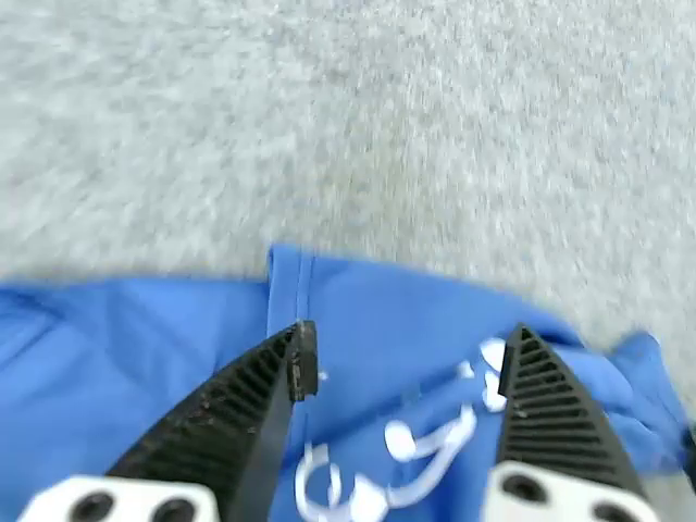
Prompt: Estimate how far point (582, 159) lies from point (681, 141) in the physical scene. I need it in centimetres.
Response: 10.6 centimetres

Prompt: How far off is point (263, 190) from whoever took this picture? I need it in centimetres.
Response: 21.9 centimetres

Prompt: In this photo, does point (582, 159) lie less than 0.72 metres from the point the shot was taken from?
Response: Yes

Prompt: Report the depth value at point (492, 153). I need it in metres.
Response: 0.277 metres

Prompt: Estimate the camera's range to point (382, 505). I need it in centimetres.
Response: 21.0 centimetres

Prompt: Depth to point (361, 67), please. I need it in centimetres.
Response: 25.1 centimetres

